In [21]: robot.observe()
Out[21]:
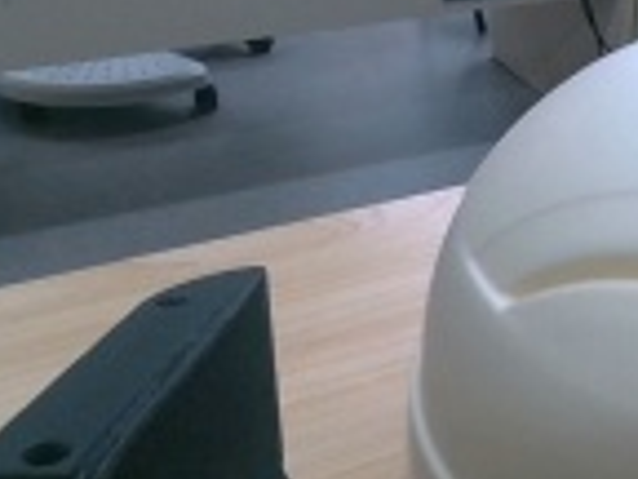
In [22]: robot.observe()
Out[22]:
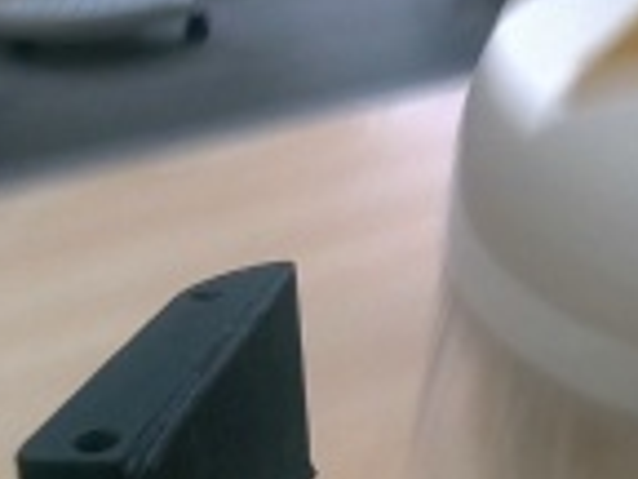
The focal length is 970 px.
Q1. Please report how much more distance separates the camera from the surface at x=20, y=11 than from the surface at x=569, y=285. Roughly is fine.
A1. Something like 6 ft.

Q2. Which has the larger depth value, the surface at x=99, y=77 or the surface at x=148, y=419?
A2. The surface at x=99, y=77 is further.

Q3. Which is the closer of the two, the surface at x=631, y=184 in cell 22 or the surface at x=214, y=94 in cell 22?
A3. The surface at x=631, y=184 in cell 22 is closer to the camera.

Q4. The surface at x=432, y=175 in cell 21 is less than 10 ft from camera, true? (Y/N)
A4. Y

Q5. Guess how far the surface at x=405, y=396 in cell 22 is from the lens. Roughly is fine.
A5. Approximately 1 ft.

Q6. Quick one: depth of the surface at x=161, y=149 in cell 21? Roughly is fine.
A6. 6 ft, roughly.

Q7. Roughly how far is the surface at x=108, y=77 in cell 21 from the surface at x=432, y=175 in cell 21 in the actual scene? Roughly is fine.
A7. That's roughly 2 ft.

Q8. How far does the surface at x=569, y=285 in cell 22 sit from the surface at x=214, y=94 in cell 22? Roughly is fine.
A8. Roughly 6 ft in a straight line.

